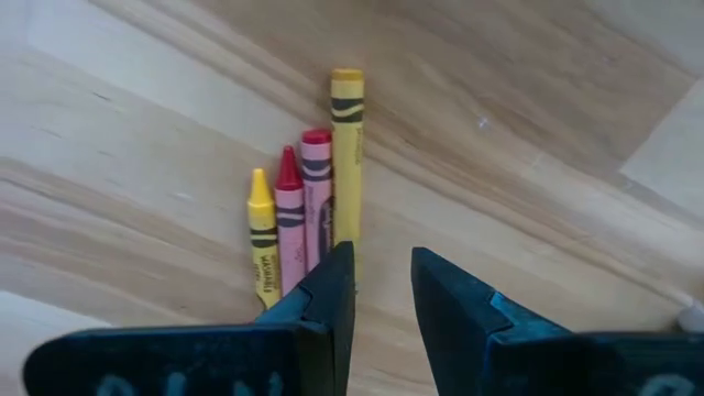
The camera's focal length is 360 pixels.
Left or right in the image: which way should the pink crayon near 316,139 be moved to line up with the gripper? Format: JSON
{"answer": "right"}
In image coordinates, must the yellow crayon near 348,77 move up or down to reach the pink crayon near 316,139? Format: JSON
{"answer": "down"}
Which horizontal side of the robot's hand does the yellow crayon near 348,77 occupy in the photo? Format: JSON
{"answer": "left"}
